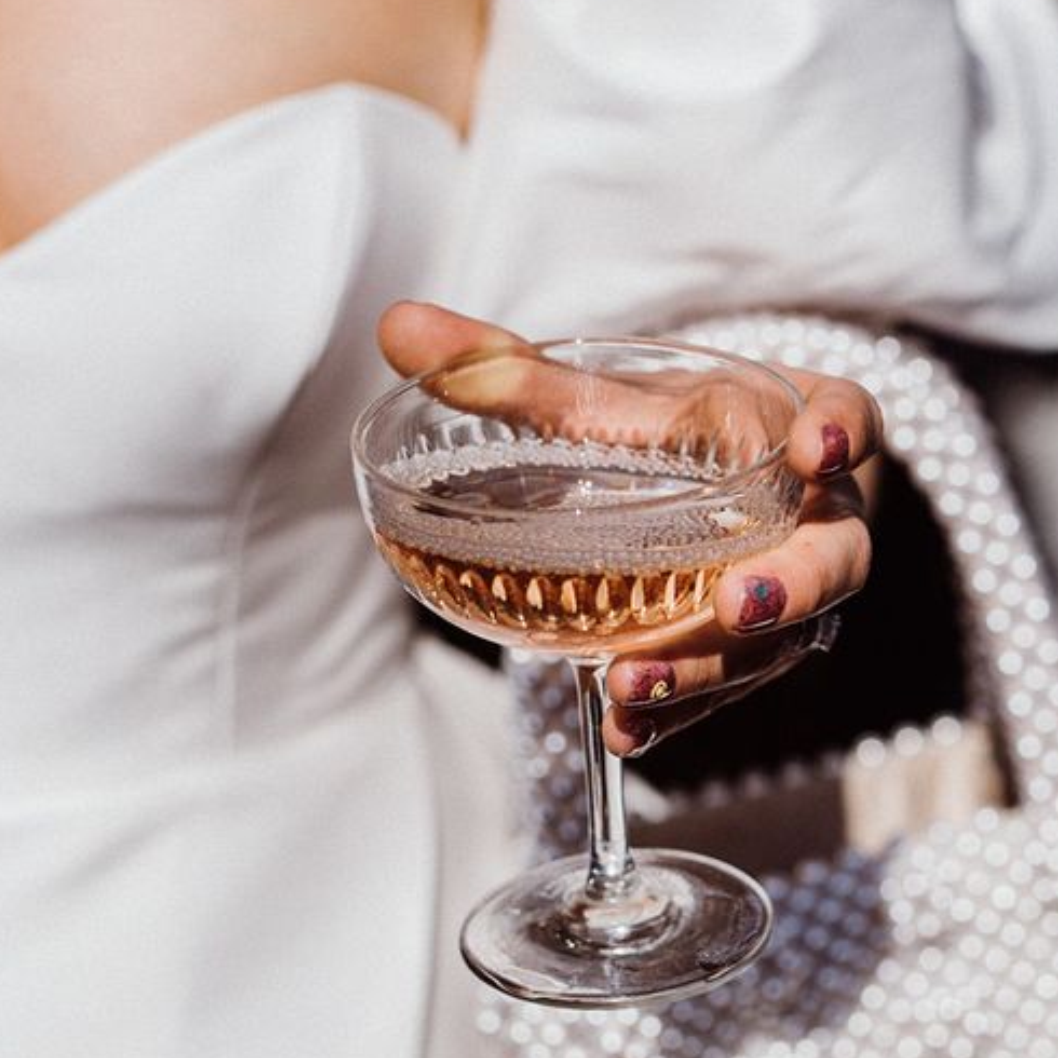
- Give me the range from the camera to the bag handle. (in inches) Roughly is fine.
- 28 in, roughly.
- I want to know how far the bag handle at pixel [981, 566] is from the glass foot at pixel [618, 936]. (in inches) Roughly is fine.
- Just about 5 in.
- Estimate how far from the lens the glass foot is. (in inches) Roughly is fine.
- Looks like 25 in.
